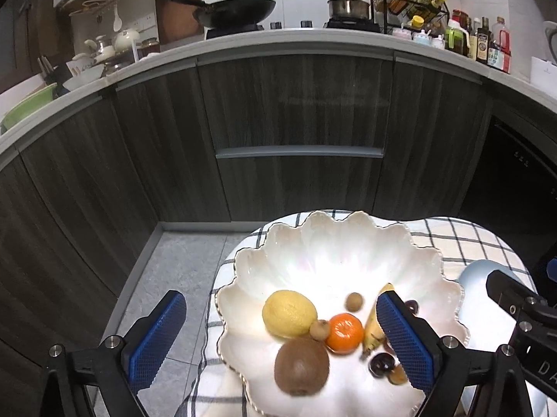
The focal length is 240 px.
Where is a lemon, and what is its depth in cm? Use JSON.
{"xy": [290, 313], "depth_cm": 23.7}
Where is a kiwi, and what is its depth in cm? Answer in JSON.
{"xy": [302, 366], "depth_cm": 19.6}
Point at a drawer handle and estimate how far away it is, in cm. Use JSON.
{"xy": [299, 152], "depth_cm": 77.5}
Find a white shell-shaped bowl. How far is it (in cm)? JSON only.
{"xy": [322, 257], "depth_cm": 34.0}
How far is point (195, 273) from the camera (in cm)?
96.5
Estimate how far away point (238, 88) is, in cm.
63.6
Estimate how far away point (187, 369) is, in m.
0.667
